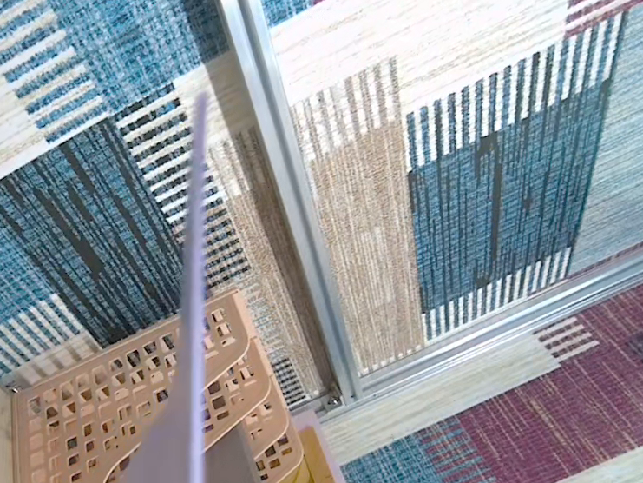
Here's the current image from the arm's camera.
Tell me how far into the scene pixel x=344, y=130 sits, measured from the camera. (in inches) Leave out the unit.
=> 23.5
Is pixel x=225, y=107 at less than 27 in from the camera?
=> Yes
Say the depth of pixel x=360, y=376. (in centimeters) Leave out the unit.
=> 89.7
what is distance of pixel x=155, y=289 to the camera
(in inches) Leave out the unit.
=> 24.4
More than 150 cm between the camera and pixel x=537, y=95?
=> No
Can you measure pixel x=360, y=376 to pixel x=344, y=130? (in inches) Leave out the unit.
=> 16.5
